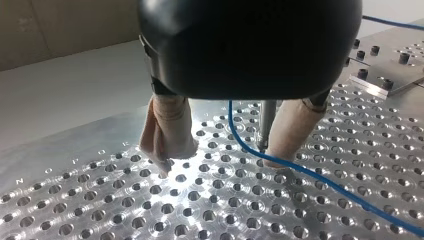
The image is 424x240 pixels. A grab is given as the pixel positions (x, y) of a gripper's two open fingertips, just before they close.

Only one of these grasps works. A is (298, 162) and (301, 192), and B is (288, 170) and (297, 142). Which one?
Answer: A

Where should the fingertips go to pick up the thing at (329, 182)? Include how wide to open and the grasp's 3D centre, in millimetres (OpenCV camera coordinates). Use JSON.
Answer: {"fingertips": [[279, 168], [346, 189]], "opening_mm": 47, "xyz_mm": [68, 35, 217]}

